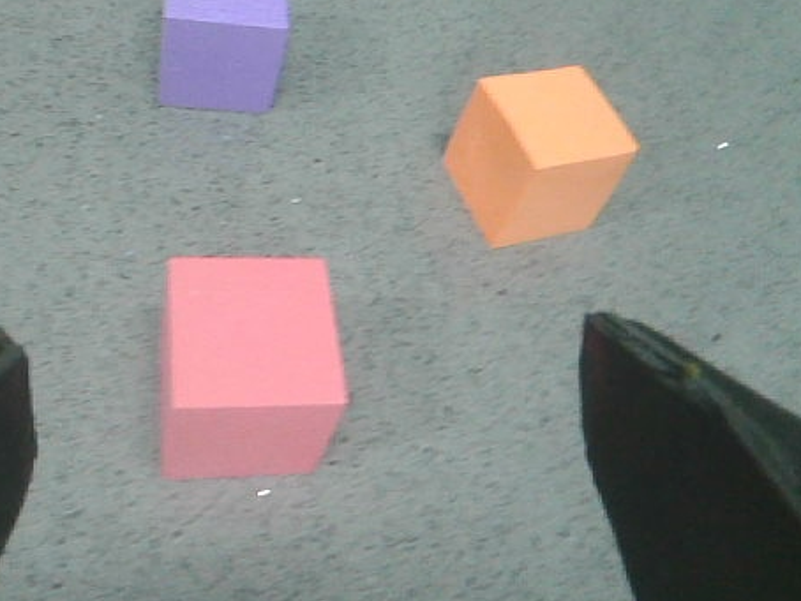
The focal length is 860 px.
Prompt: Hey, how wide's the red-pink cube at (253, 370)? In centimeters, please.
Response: 6.2

